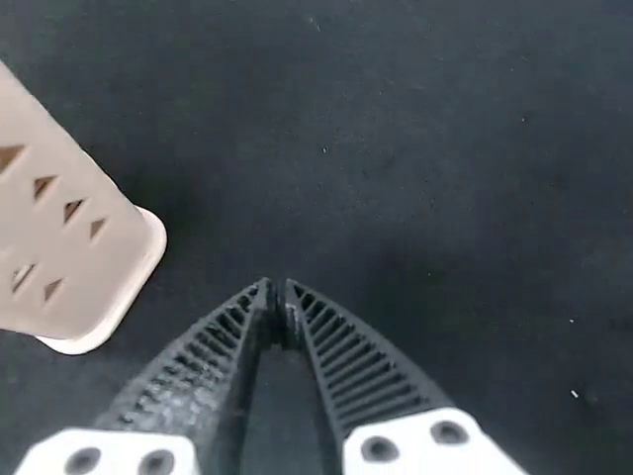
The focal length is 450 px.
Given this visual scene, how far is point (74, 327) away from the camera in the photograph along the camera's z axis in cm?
17.6

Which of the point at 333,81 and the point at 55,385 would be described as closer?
the point at 55,385

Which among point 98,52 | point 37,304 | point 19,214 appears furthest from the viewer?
point 98,52

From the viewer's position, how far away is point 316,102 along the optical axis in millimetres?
230

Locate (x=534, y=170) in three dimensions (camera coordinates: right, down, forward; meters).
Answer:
(0.104, -0.028, 0.208)

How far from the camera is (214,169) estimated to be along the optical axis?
219 millimetres

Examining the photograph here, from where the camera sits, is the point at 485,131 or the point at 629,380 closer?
the point at 629,380

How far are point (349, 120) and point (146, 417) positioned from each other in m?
0.175

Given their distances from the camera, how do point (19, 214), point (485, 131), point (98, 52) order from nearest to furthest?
point (19, 214) < point (485, 131) < point (98, 52)

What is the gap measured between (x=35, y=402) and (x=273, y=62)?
19.4 centimetres

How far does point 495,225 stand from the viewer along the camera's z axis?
7.84 inches

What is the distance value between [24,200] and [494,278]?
173 mm

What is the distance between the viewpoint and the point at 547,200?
0.202 meters

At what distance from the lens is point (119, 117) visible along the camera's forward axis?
0.234 meters

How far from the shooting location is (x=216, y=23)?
25.5 centimetres

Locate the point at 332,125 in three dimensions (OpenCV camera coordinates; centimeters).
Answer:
(1.1, -5.3, 22.4)

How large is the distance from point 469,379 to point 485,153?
10.3 cm

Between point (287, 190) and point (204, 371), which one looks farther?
point (287, 190)

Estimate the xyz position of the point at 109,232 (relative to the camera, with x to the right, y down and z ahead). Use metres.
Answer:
(-0.075, 0.001, 0.169)

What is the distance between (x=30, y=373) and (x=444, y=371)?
170 mm

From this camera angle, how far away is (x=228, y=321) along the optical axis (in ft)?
0.372

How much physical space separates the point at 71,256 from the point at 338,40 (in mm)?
173

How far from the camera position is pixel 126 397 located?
87 mm
